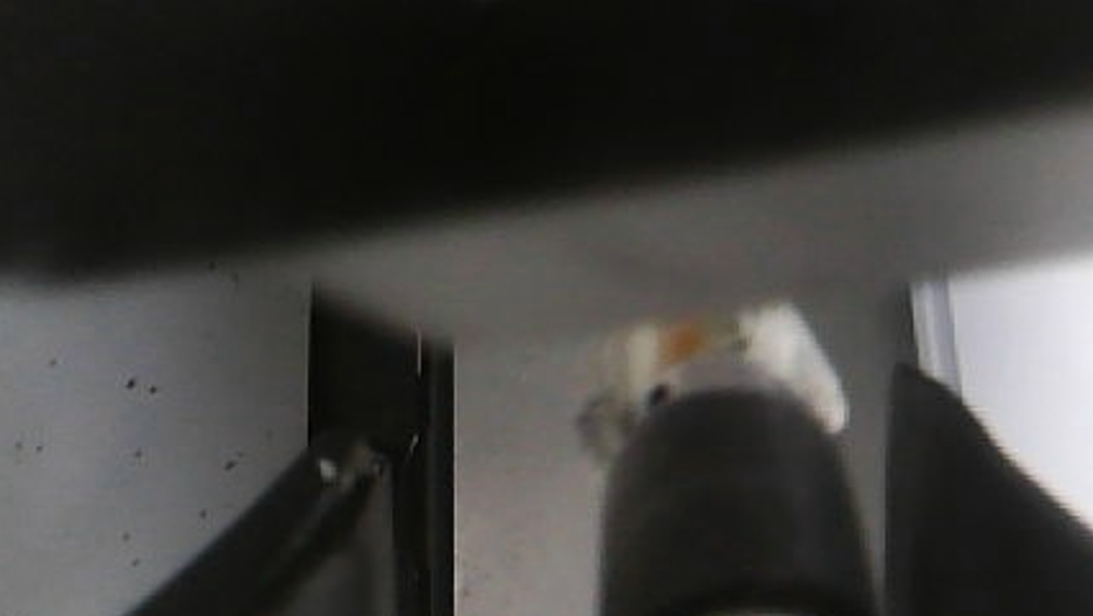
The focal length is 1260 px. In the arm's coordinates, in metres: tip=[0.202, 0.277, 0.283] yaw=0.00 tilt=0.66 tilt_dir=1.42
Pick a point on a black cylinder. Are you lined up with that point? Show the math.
Black cylinder: pixel (735, 586)
Going straight down, the gripper lands at: (653, 517)
Offset right in the picture ≈ 0.003 m
Offset up in the picture ≈ -0.006 m
Picture right, in the arm's axes = (cos(yaw), sin(yaw)) = (cos(0.00), sin(0.00)) = (1.000, 0.000)
Picture up, in the arm's axes = (-sin(yaw), cos(yaw)) = (0.000, 1.000)
Move = offset right × picture right + offset up × picture up = 0.003 × (1.000, 0.000) + (-0.006) × (0.000, 1.000) = (0.003, -0.006) m
New position = tip + move = (0.202, 0.277) + (0.003, -0.006) = (0.205, 0.271) m
Distance to move = √(0.003² + (-0.006)²) = 0.007 m
Lined up (within 0.02 m)? 0.007 < 0.02, so yes
